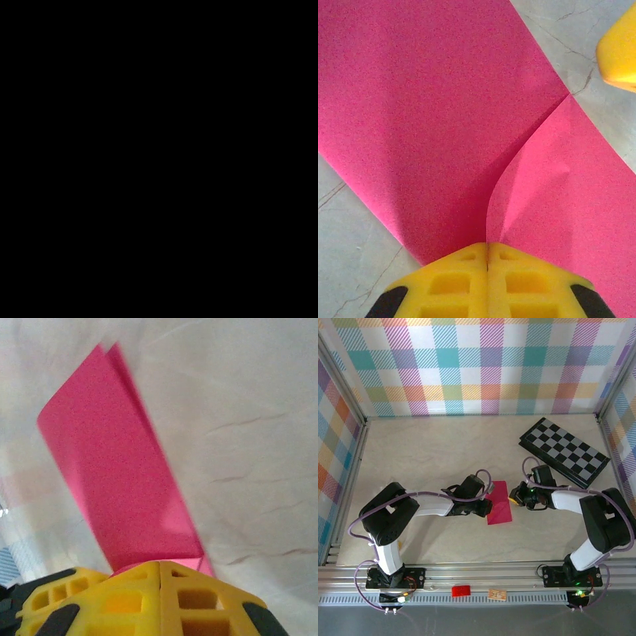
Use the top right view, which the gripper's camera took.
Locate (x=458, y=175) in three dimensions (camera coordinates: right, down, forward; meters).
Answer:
(-0.007, 0.006, 0.094)

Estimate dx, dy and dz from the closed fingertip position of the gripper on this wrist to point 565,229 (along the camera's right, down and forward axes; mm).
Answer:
(34, -6, 16)

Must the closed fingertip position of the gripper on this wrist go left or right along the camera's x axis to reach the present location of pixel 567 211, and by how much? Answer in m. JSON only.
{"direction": "right", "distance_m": 0.035}

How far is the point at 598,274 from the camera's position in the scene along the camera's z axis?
4.45 inches

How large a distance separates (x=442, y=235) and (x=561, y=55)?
0.310 feet

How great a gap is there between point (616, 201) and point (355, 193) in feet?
0.37

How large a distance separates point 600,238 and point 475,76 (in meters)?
0.09

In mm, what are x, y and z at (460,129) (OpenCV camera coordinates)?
(-6, -11, 97)

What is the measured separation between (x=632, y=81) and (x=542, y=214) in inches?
2.30

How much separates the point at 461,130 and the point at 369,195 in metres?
0.04

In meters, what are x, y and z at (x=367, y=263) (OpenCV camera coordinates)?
(-0.034, 0.033, 0.082)

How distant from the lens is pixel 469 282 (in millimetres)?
70

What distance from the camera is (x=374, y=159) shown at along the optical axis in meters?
0.09

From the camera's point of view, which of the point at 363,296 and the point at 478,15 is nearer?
the point at 363,296

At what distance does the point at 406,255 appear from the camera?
0.282 ft

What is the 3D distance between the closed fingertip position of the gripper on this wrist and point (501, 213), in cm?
1.7

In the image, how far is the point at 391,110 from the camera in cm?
8.9

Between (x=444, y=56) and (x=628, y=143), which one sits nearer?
(x=444, y=56)

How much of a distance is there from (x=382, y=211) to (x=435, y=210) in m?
0.02

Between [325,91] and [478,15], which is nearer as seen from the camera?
[325,91]

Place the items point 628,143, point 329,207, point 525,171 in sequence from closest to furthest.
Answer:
1. point 329,207
2. point 525,171
3. point 628,143

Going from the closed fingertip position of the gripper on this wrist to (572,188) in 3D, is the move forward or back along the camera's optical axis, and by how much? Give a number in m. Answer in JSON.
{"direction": "forward", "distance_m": 0.019}

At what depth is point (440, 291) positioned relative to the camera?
72 mm

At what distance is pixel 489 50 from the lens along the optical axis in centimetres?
10.5

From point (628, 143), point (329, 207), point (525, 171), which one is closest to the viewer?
point (329, 207)

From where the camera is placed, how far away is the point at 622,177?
0.407 ft

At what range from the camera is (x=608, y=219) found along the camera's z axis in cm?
11.8
